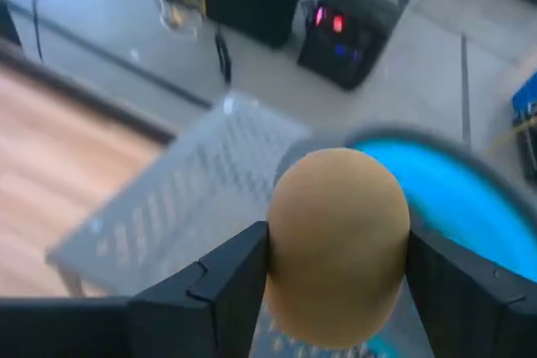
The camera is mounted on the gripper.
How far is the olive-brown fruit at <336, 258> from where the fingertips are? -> approximately 2.0 centimeters
